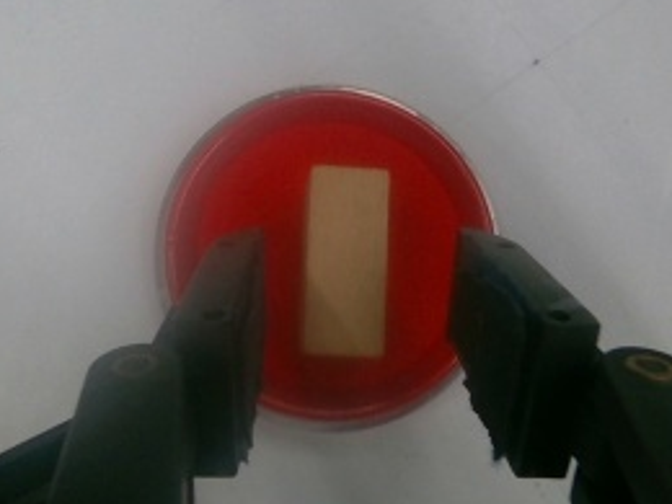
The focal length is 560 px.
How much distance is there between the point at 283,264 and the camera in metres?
0.128

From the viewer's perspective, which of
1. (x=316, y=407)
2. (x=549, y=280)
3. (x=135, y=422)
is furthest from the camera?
(x=316, y=407)

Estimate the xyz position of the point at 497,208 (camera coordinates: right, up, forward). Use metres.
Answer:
(0.043, 0.012, 0.150)

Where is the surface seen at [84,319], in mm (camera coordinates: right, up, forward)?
(-61, -16, 133)

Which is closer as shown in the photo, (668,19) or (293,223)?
(293,223)

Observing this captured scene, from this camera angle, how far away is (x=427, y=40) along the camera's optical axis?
15.4 centimetres

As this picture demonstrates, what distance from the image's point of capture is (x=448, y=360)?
129 millimetres

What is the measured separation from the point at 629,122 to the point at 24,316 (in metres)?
0.166

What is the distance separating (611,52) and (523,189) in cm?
4.9

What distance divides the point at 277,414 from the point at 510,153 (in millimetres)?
91

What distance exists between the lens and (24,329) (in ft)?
0.431

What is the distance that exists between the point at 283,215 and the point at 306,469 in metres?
0.061

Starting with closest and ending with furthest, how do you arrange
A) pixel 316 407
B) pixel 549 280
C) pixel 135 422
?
pixel 135 422 → pixel 549 280 → pixel 316 407

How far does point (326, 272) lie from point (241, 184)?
3.7cm

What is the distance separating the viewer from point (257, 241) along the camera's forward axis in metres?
0.098

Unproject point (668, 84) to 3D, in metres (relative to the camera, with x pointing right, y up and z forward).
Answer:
(0.093, 0.047, 0.162)

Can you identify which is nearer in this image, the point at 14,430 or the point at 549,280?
the point at 549,280

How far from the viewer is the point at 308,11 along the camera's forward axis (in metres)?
0.151

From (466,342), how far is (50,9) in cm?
13.2

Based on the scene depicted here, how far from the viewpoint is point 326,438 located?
0.449 ft

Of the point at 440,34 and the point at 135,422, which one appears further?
the point at 440,34

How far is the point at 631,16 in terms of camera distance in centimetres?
16.3

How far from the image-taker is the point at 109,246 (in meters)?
0.136
